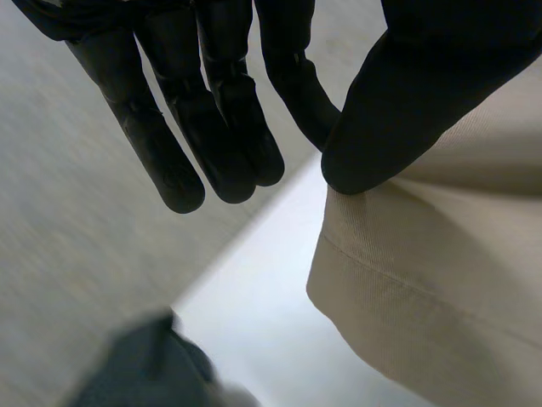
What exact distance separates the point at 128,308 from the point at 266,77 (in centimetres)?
51.8

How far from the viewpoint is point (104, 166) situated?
1.844ft

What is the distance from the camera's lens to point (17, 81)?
504 millimetres

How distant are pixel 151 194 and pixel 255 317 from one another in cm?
30.2

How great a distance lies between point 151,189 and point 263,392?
0.400 m

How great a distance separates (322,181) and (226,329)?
0.320 metres

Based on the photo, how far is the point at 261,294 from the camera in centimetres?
46.9

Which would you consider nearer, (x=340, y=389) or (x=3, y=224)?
(x=340, y=389)

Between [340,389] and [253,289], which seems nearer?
[340,389]

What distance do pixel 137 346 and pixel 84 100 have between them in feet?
1.353

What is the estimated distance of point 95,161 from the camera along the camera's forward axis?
556 millimetres

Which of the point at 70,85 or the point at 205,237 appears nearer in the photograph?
the point at 70,85

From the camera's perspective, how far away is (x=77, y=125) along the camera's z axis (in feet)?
1.774

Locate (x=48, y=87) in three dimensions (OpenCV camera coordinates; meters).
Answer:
(-0.349, -0.182, 0.521)

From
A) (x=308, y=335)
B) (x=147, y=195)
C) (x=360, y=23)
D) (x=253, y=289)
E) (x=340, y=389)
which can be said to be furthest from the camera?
(x=360, y=23)

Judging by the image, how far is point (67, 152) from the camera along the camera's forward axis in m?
0.537

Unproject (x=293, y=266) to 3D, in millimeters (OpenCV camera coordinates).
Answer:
(31, 89, 469)

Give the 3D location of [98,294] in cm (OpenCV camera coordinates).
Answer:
(-29.5, 15.5, 56.6)

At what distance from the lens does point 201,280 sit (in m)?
0.645

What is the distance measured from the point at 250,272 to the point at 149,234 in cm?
20.1

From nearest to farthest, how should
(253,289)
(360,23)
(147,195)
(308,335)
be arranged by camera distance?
1. (308,335)
2. (253,289)
3. (147,195)
4. (360,23)

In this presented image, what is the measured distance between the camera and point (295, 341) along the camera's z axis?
1.161 ft

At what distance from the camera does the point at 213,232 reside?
652mm
